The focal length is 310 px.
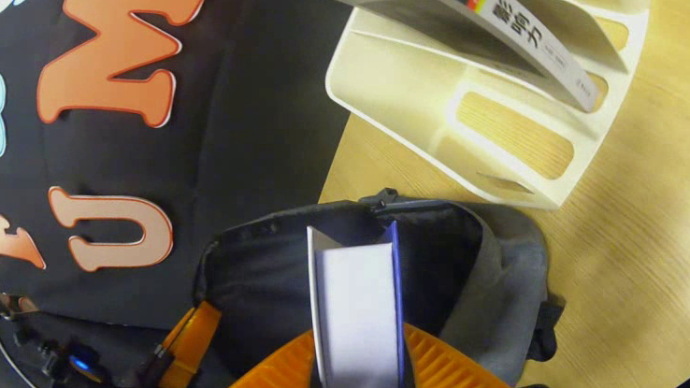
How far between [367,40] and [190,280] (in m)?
0.782

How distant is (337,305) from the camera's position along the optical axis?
114mm

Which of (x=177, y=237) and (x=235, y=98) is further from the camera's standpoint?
(x=177, y=237)

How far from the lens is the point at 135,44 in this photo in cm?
34.7

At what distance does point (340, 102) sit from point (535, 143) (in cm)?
21.9

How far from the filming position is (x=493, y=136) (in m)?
0.325

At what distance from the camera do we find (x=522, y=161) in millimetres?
290

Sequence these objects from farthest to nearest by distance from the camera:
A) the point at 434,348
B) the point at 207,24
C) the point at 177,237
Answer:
the point at 177,237, the point at 207,24, the point at 434,348

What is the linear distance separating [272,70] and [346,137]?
0.819ft

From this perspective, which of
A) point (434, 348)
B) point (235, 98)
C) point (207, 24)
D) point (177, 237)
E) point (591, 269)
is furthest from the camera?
point (177, 237)

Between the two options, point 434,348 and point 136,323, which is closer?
point 434,348

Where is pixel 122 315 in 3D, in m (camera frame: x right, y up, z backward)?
(-0.717, -0.429, -0.679)

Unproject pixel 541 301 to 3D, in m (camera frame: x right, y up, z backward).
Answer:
(0.187, -0.114, -0.221)

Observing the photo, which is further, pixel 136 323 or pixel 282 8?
pixel 136 323

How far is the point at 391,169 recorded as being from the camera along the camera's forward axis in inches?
20.39

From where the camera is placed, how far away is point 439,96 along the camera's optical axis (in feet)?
1.176

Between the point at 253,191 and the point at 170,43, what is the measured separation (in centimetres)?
42.1

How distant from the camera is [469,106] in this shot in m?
0.353

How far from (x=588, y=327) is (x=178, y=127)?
697mm

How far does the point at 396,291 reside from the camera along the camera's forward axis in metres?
0.112

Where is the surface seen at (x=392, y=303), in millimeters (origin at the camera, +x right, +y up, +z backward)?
(19, -49, -111)

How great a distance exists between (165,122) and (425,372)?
57.8 centimetres

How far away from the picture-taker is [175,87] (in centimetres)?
44.2
